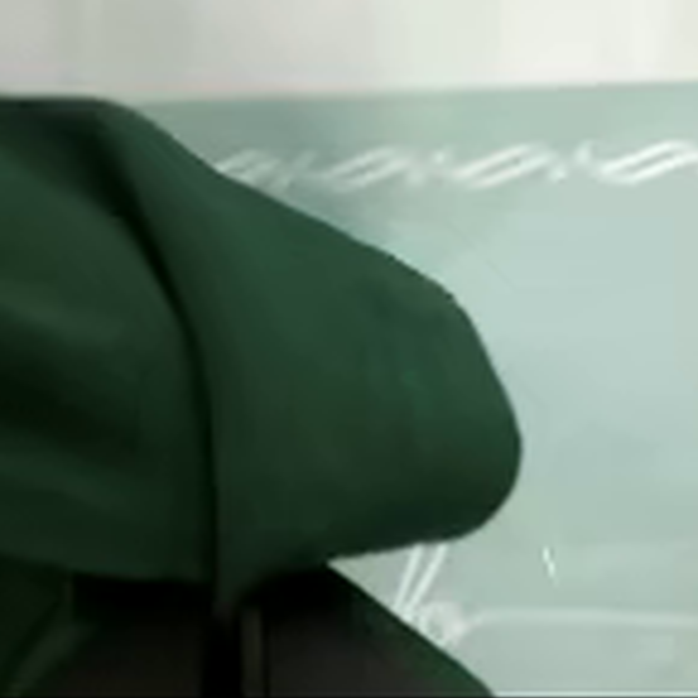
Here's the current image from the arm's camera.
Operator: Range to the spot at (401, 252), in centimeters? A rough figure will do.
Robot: 31 centimeters
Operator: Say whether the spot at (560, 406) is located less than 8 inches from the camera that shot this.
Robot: no
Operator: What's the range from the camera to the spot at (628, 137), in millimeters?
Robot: 305 millimeters
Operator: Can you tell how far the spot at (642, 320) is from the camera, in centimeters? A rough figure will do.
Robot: 31 centimeters
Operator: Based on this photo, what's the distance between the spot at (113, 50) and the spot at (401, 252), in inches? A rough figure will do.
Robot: 4 inches
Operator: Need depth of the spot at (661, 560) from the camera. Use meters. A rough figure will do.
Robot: 0.31 meters
